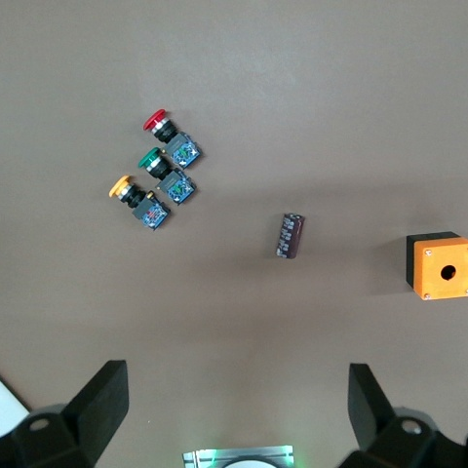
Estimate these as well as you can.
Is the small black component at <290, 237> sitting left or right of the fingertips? right
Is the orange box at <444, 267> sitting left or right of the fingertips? right
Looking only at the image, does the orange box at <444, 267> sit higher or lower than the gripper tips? higher
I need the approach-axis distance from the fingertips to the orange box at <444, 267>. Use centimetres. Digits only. 35.7
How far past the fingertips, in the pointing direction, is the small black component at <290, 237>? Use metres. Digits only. 0.377
